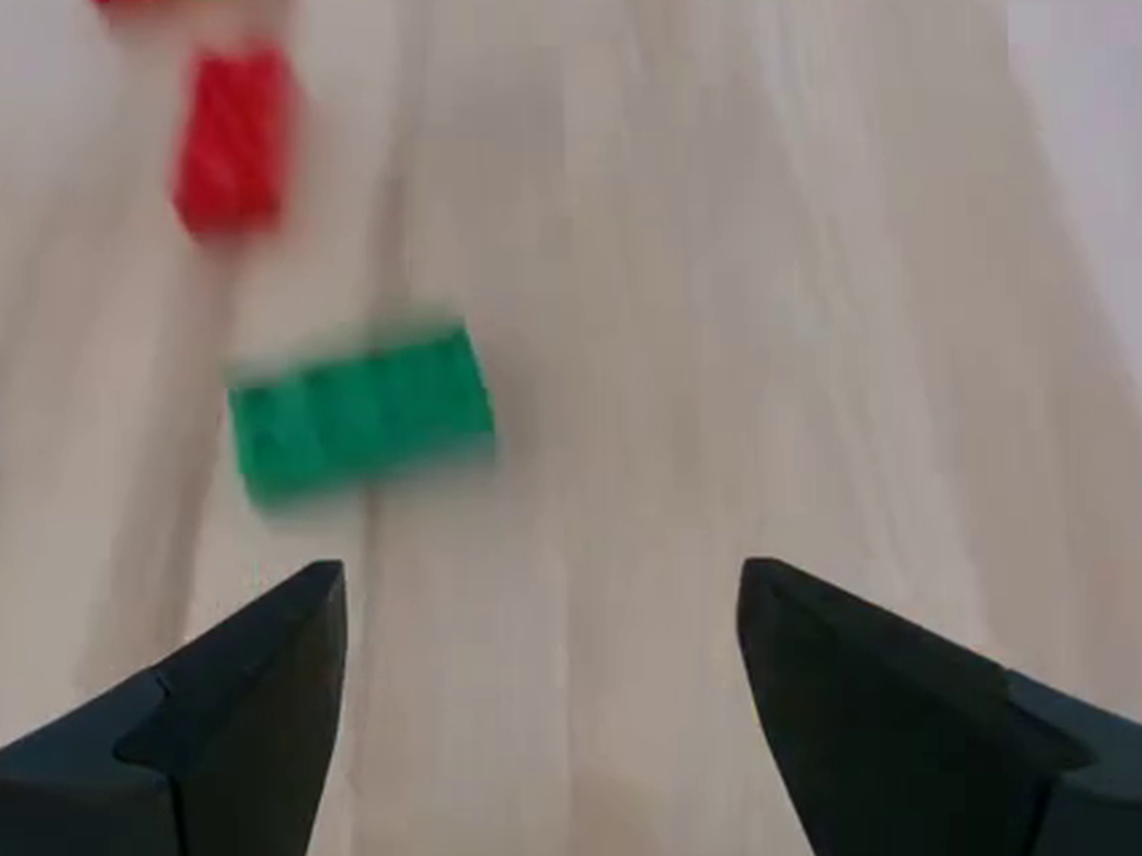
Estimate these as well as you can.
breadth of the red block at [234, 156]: 0.031 metres
